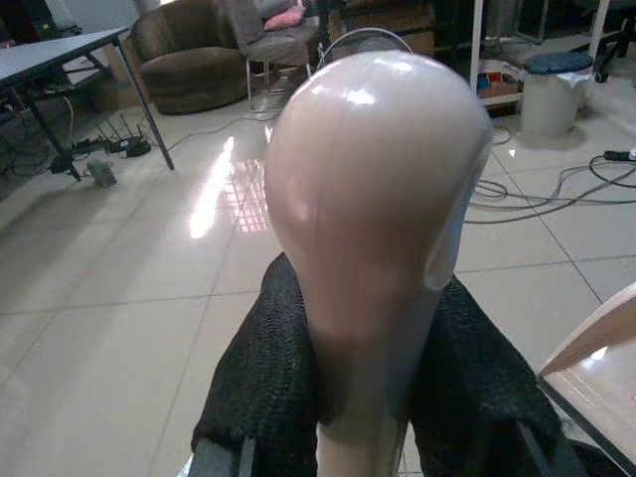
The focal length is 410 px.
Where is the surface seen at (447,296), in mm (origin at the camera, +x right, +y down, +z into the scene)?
(21, 9, 67)

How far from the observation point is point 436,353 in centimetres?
6.2

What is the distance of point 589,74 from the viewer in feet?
4.668

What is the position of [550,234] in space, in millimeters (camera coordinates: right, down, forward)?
(643, -19, 1142)

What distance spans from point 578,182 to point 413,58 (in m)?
1.503

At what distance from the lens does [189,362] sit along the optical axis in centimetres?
98.5

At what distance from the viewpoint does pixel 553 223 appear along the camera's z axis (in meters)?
1.179

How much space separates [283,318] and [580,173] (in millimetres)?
1576

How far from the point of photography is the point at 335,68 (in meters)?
0.064

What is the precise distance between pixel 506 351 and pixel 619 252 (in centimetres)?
123.6

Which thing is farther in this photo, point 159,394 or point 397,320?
point 159,394

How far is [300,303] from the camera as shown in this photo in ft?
0.207

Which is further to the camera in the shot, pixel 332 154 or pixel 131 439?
pixel 131 439

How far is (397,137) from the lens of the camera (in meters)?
0.054

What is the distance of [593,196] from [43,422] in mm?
1602

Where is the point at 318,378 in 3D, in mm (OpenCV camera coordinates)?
(-1, 21, 63)

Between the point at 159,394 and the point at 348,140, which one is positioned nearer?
the point at 348,140

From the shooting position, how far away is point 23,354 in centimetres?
109.6

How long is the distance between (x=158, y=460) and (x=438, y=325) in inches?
36.50

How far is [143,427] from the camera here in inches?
34.21

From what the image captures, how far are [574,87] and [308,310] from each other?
1.726 m
